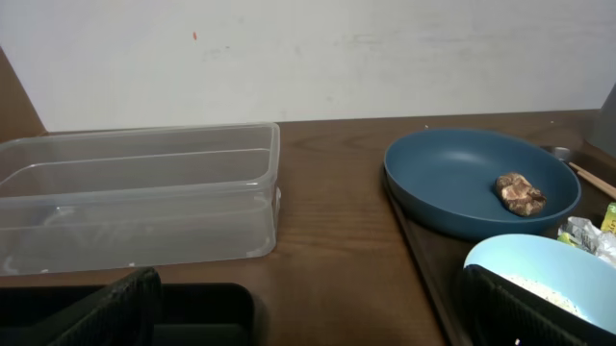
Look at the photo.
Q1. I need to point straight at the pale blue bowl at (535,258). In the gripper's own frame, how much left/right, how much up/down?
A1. 18.7 cm to the right, 10.3 cm down

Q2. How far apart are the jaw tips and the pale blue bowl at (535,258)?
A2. Roughly 24.9 cm

